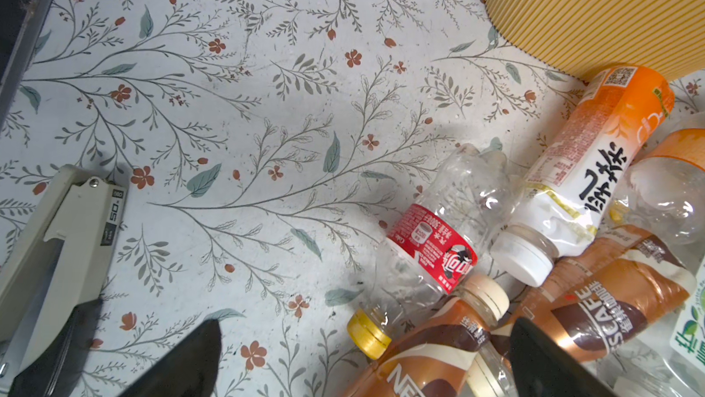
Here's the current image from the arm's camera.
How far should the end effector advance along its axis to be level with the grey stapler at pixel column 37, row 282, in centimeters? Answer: Roughly 9.2 centimeters.
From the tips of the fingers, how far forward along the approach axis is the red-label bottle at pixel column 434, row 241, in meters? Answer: Roughly 0.089 meters.
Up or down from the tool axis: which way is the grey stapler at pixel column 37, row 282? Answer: Down.
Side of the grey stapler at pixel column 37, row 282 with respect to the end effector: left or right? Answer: Left.
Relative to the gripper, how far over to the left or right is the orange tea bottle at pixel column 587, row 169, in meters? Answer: Right by 0.168 meters.
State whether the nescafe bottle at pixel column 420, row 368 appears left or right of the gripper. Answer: Right.
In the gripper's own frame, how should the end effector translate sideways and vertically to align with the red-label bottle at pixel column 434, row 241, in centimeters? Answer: Right by 4.8 centimeters, down by 3.8 centimeters.
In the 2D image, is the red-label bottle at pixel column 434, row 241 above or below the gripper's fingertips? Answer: Above.
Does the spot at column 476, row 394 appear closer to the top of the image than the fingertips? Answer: No.
